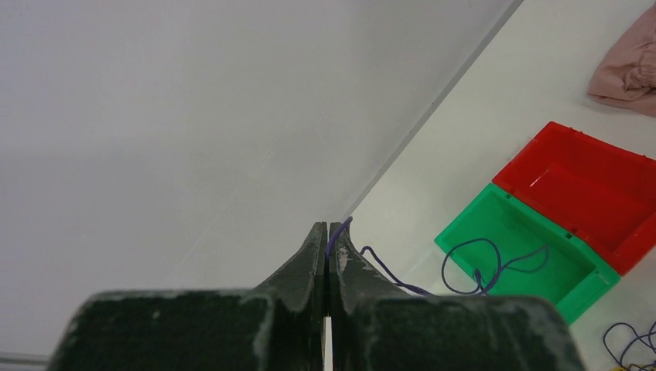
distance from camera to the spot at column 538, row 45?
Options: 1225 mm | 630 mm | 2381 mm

630 mm

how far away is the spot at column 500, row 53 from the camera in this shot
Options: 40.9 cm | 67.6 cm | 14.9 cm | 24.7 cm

67.6 cm

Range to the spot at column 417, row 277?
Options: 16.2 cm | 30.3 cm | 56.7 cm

56.7 cm

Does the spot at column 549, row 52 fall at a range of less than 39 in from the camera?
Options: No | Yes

Yes

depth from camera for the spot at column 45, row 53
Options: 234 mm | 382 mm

382 mm

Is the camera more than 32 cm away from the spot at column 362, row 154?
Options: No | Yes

Yes

